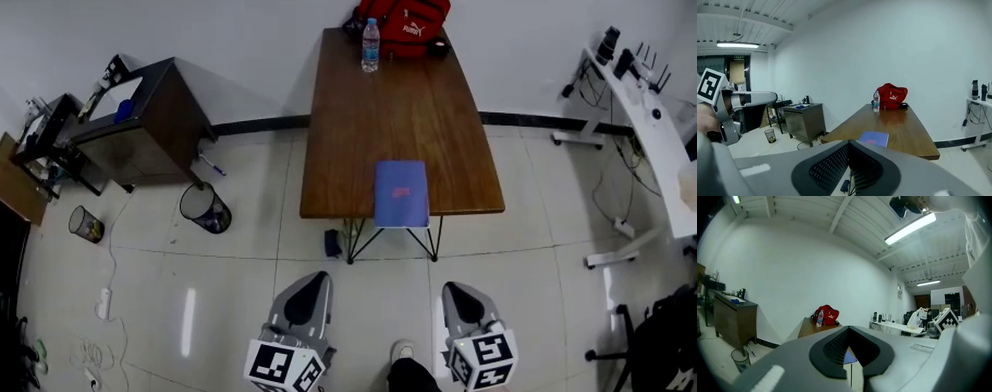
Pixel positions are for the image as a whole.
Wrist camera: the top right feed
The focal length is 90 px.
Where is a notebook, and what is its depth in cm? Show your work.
Location: (875, 138)
Opposite edges: (861, 135), (887, 140)
Span in the image = √((887 - 861)² + (140 - 135)²) = 26 px
Real span ≈ 13.9 cm
Depth = focal length × real span / span in the image = 90 × 13.9 / 26 = 48.1 cm
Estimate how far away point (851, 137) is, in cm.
48.8
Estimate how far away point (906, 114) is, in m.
0.711
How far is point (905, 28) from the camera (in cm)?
90.4
